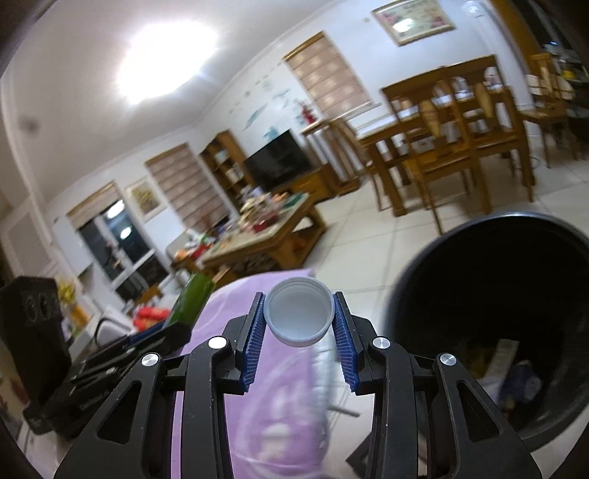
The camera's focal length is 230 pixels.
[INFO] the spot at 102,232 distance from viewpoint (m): 2.7
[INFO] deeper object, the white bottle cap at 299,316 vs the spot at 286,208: spot at 286,208
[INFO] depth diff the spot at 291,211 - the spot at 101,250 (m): -0.5
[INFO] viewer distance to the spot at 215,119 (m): 4.0
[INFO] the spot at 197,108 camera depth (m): 3.7
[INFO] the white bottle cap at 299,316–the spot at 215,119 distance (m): 5.0
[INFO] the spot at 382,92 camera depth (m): 1.0
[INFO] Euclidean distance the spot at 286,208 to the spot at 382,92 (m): 1.5
